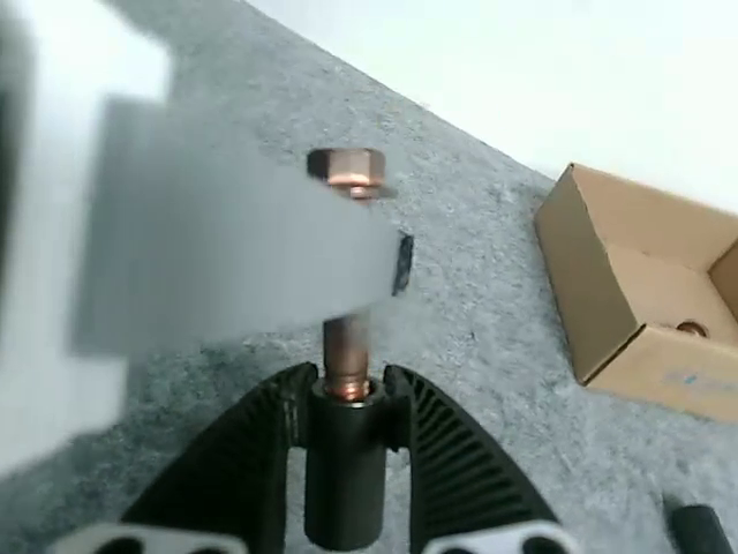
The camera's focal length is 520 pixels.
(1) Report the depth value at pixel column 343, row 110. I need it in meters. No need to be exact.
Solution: Approximately 0.40m.
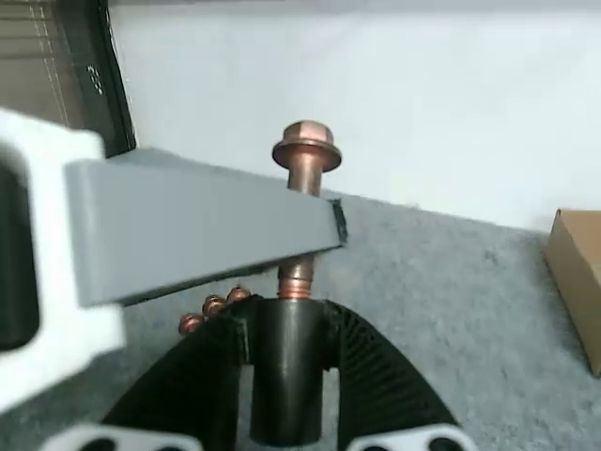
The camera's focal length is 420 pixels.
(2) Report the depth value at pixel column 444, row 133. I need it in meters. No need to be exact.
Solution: Approximately 0.46m.
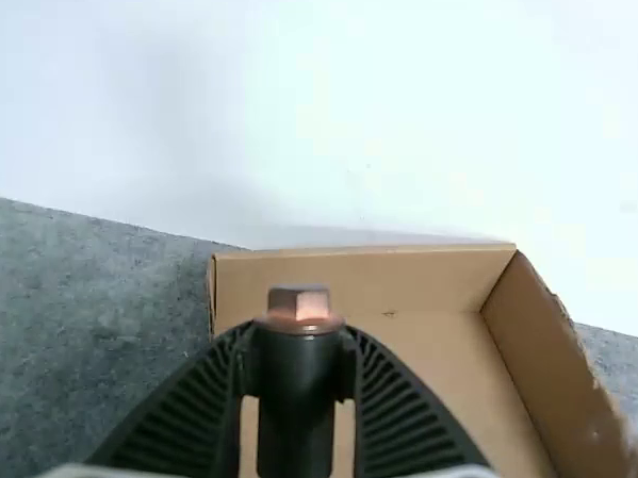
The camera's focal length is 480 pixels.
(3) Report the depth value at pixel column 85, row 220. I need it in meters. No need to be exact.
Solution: Approximately 0.29m.
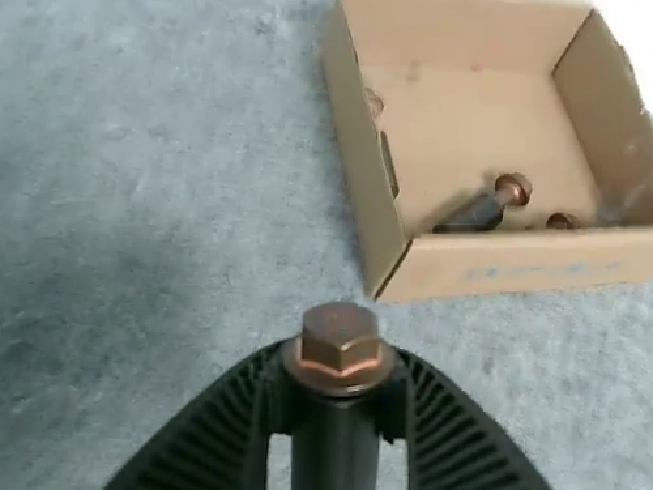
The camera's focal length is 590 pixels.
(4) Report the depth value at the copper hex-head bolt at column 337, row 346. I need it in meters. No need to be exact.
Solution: Approximately 0.11m.
